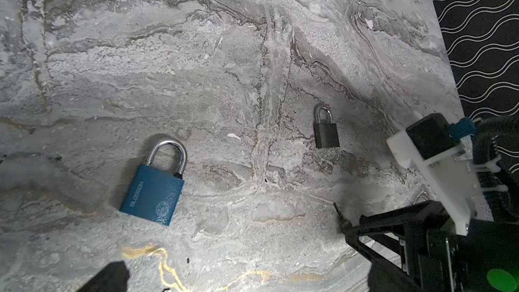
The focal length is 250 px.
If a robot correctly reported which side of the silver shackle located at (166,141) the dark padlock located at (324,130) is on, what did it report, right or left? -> right
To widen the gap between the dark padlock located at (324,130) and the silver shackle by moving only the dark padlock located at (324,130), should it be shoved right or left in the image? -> right
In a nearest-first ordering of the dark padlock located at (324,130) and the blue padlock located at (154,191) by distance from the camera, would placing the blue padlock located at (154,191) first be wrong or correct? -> correct
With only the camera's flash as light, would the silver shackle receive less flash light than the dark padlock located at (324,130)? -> no
